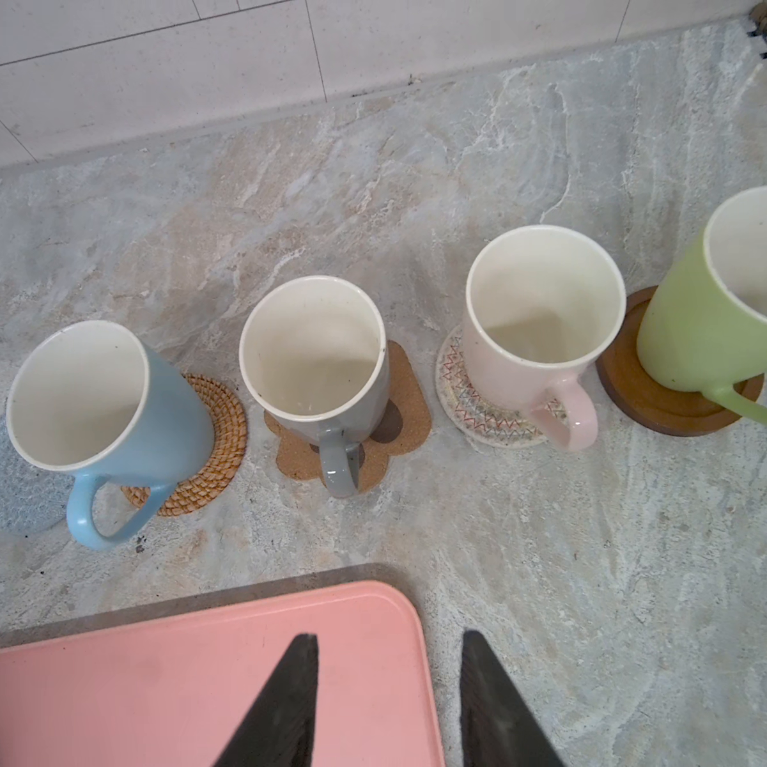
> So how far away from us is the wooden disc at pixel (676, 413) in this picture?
The depth is 301 millimeters.
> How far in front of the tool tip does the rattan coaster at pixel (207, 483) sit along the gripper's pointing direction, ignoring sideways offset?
Around 205 millimeters to go.
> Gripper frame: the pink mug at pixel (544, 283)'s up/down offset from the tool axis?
Go 33 millimeters up.
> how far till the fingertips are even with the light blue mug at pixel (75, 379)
182 millimeters or so.
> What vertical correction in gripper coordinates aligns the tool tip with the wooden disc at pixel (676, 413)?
Go 50 millimeters down.
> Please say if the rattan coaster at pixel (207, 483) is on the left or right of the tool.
The rattan coaster at pixel (207, 483)? left.
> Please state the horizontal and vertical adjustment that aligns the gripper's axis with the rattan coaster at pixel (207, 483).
Move 135 millimeters left and 107 millimeters down.
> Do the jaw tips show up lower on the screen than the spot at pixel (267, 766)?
No.
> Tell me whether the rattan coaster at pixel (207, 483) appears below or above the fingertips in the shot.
The rattan coaster at pixel (207, 483) appears above the fingertips in the shot.
